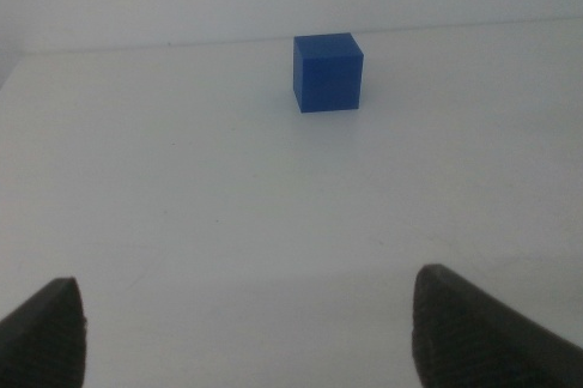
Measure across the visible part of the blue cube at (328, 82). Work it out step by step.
Actual span ≈ 6.4 cm
Edge pixels: (328, 35), (328, 110)
Apparent span = 110 - 35 = 75 px
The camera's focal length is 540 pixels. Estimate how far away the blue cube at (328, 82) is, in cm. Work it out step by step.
Distance from the camera = focal length × actual span / apparent span = 540 × 6.4 / 75 = 46.1 cm
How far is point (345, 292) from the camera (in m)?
0.304
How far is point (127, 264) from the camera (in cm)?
33.2
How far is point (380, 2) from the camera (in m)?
0.599
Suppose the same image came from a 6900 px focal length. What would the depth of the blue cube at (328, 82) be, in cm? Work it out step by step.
Distance from the camera = focal length × actual span / apparent span = 6900 × 6.4 / 75 = 588.8 cm
